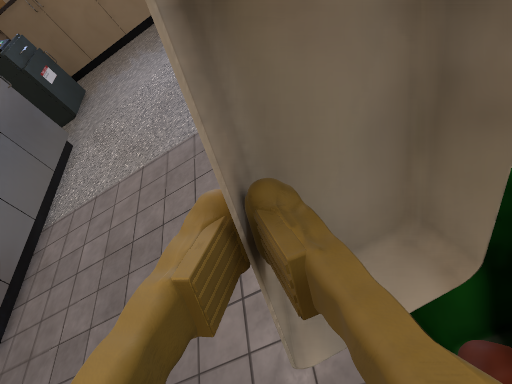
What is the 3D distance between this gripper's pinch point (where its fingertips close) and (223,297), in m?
0.032

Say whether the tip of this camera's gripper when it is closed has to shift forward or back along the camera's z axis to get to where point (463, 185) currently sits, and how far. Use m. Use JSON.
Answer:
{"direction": "forward", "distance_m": 0.040}

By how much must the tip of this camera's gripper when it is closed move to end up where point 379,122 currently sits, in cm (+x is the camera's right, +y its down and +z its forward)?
(5.4, -3.8, 2.6)

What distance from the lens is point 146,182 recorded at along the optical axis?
7.626ft

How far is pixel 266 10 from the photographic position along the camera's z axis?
0.381 ft

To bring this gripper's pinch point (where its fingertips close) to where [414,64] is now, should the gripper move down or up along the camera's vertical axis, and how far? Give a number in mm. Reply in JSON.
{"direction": "up", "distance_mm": 58}

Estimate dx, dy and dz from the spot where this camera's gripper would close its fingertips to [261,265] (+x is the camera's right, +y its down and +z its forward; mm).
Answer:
(4, 17, 2)

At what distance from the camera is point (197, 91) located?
0.091 meters

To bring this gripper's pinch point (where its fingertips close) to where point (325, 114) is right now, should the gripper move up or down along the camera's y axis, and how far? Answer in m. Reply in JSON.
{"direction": "up", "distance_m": 0.039}

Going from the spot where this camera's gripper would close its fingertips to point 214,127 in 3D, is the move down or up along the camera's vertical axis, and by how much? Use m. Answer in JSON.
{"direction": "up", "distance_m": 0.026}

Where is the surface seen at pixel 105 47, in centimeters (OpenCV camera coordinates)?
(-178.7, -171.6, 461.7)

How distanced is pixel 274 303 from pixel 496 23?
0.123 m

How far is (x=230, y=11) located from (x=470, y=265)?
6.81 inches

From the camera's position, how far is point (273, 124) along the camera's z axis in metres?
0.141

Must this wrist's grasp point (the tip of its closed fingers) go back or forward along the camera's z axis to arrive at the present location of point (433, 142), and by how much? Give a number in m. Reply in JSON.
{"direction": "forward", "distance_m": 0.038}

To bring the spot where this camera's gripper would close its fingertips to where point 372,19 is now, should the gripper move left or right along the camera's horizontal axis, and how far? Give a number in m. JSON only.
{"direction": "right", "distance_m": 0.042}

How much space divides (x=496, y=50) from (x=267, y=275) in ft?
0.367

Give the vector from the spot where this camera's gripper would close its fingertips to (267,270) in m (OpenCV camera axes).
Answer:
(0.007, 0.022, 0.018)

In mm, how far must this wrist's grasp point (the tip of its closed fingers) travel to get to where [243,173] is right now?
17

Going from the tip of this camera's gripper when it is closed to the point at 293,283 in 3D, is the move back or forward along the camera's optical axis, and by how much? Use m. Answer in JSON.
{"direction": "back", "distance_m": 0.038}
